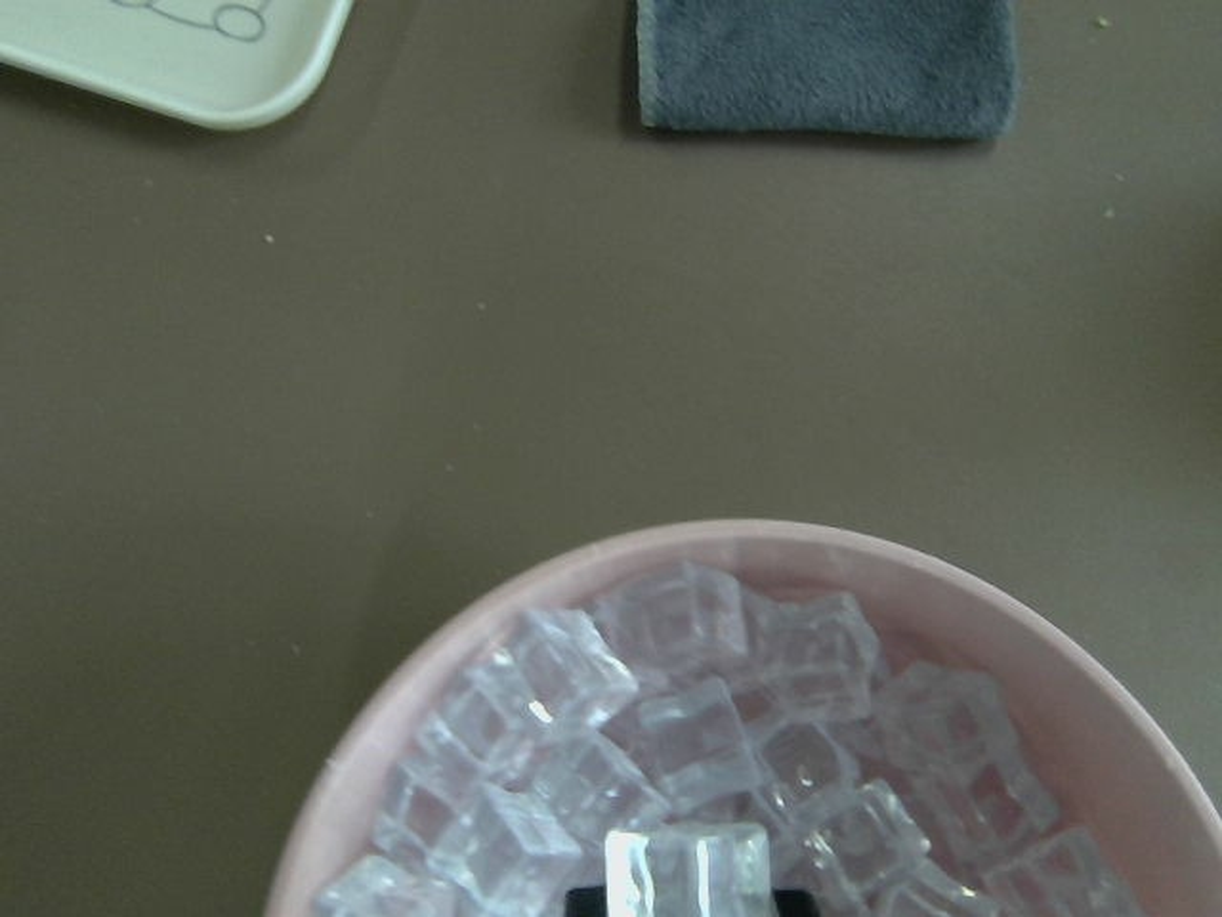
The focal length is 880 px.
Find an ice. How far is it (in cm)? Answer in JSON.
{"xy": [676, 870], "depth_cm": 15.5}
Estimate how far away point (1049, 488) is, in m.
0.28
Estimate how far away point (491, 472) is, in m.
0.28
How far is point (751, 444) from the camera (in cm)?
28.4
